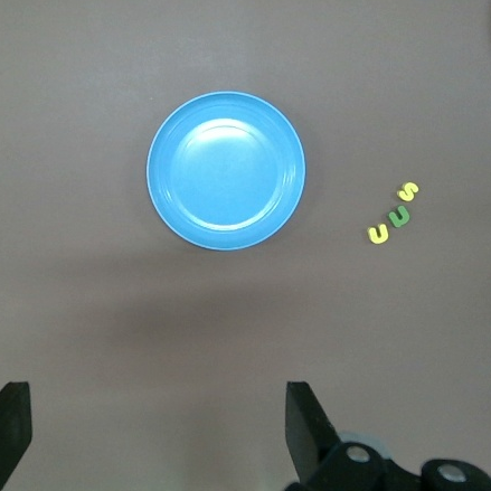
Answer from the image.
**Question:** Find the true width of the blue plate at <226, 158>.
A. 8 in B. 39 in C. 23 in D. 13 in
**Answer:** A

